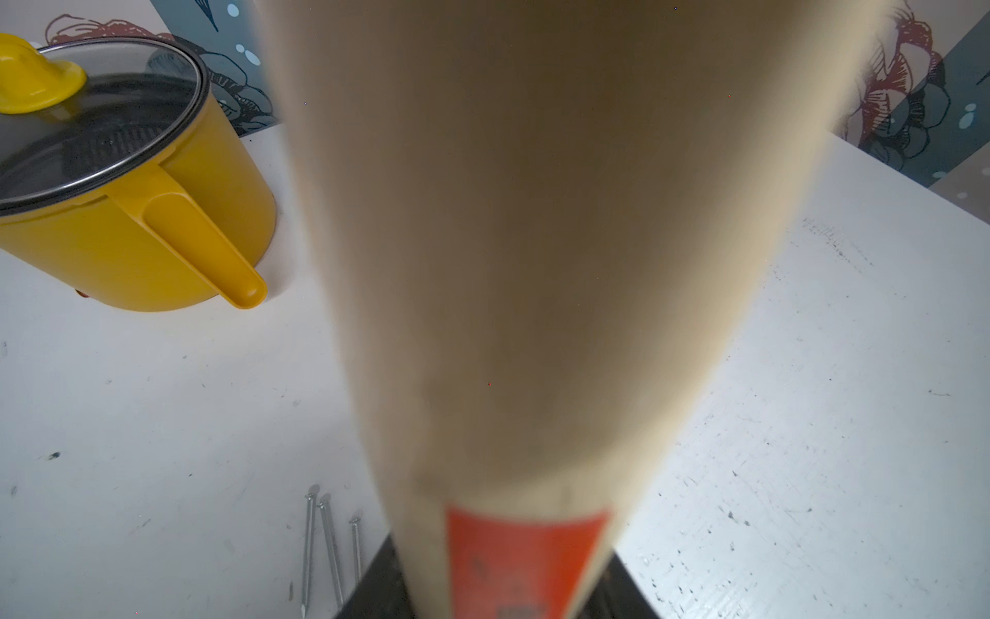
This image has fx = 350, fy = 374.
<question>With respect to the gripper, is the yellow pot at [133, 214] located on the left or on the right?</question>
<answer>left</answer>
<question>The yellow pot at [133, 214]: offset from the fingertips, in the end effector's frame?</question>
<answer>left by 198 mm; up by 42 mm; forward by 129 mm</answer>
